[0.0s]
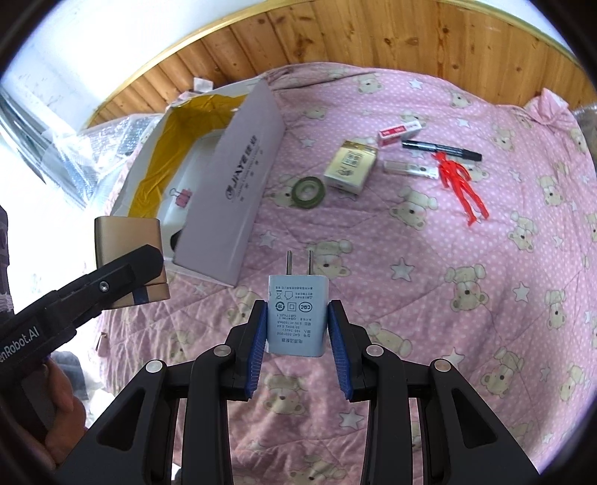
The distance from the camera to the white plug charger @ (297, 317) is 11 centimeters.
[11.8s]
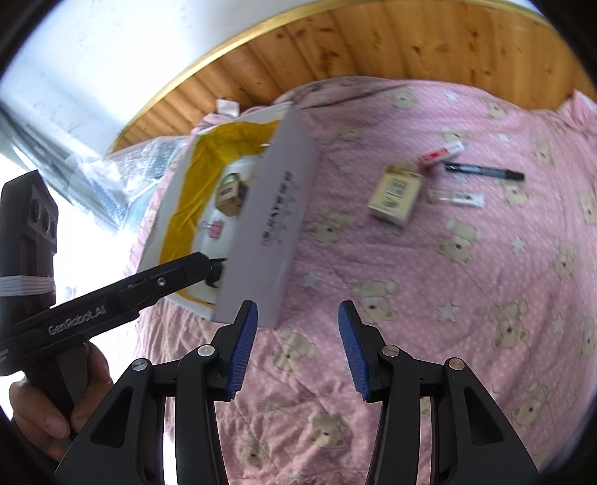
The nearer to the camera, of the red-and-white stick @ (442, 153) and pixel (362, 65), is the red-and-white stick @ (442, 153).
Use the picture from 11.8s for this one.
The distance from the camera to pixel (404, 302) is 24 centimeters.
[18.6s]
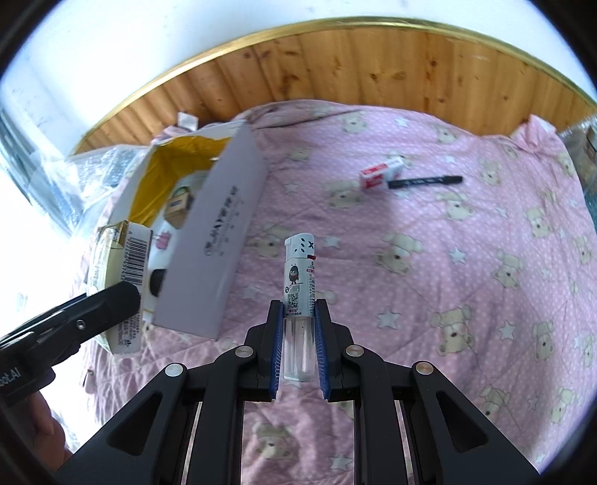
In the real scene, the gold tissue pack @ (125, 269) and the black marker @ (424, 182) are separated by 38 centimeters, point to point.
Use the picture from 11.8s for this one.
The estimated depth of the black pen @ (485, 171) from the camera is 23 centimeters.
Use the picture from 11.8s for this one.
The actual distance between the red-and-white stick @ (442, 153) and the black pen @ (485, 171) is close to 7 centimeters.
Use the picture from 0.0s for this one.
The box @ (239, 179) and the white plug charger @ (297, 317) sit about 23 centimeters from each other.
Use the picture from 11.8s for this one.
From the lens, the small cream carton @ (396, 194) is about 27 centimeters away.
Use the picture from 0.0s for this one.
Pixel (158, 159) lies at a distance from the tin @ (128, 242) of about 36 centimeters.
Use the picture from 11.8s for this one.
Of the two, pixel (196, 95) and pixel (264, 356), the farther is pixel (196, 95).
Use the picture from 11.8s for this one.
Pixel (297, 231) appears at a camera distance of 33 centimeters.
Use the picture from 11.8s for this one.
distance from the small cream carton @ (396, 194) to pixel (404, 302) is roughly 13 centimeters
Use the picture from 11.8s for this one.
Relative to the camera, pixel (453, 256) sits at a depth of 23 centimeters.
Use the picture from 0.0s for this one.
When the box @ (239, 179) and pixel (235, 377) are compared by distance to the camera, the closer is pixel (235, 377).
